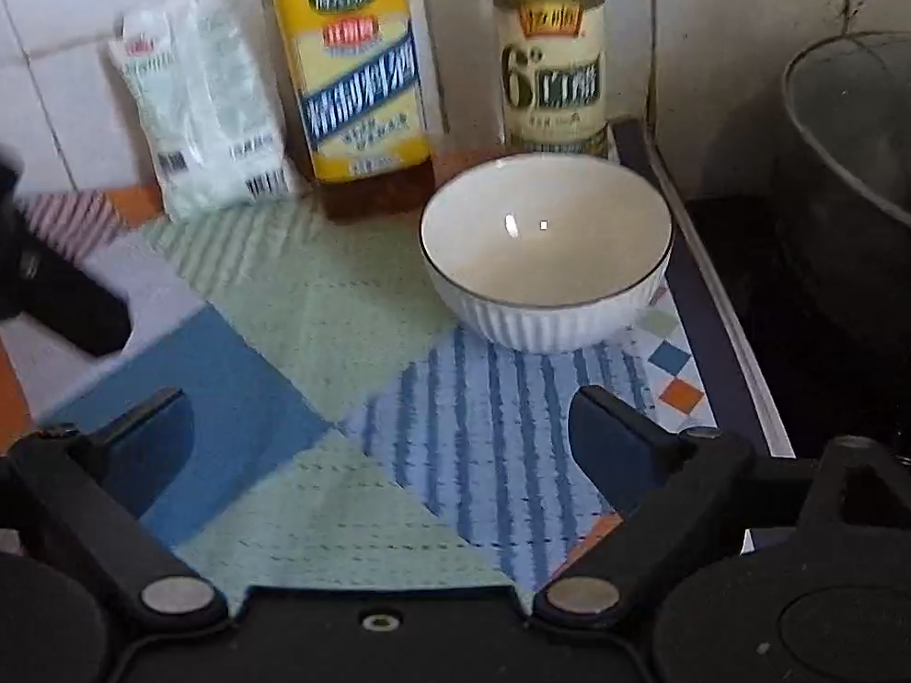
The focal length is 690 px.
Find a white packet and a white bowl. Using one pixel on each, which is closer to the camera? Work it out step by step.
White packet: pixel (183, 55), depth ≈ 41.5 cm
White bowl: pixel (546, 250), depth ≈ 33.8 cm
Depths: 33.8 < 41.5
Answer: white bowl
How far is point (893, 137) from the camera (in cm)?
32.2
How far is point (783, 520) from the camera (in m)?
0.080
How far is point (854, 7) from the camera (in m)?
0.373
